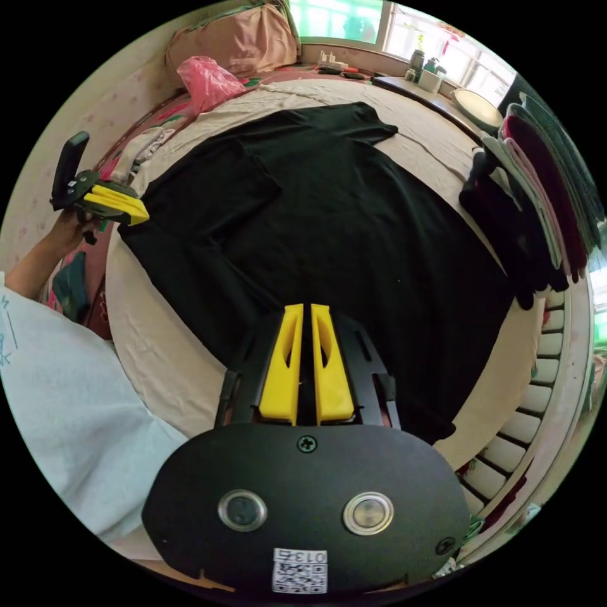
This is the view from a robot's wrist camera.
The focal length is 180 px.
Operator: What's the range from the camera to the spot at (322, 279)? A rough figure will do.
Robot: 21 cm.
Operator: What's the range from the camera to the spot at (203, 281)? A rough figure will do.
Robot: 21 cm.
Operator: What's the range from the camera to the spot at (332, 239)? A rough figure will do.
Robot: 22 cm.
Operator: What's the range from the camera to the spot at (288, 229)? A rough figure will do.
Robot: 22 cm.
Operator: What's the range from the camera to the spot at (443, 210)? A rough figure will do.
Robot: 22 cm.
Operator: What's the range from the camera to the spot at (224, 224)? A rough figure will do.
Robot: 22 cm.
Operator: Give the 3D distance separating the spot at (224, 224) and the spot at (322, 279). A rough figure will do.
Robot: 16 cm.
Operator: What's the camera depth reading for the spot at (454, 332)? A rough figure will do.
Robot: 20 cm.
